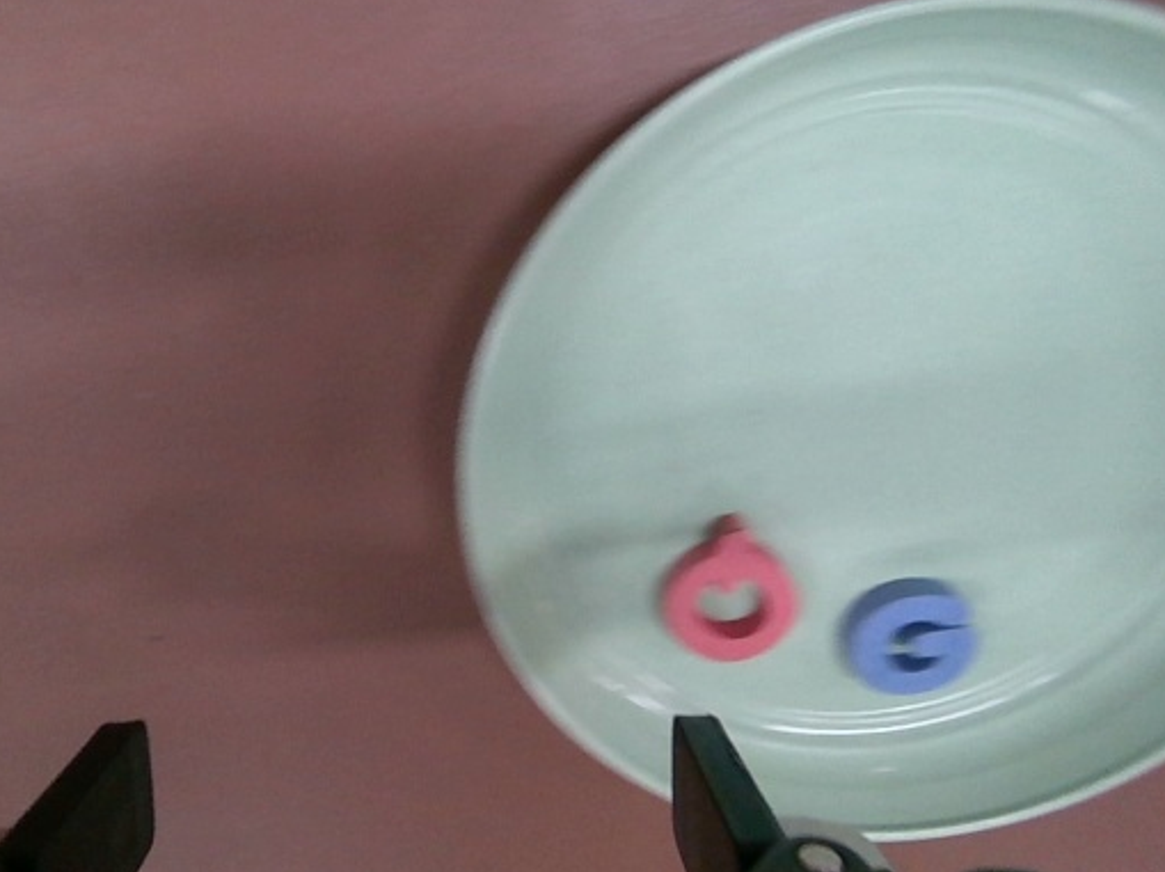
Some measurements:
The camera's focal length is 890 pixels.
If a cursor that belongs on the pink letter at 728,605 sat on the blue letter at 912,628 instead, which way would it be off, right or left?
right
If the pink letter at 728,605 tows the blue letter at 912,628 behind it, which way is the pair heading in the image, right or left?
left
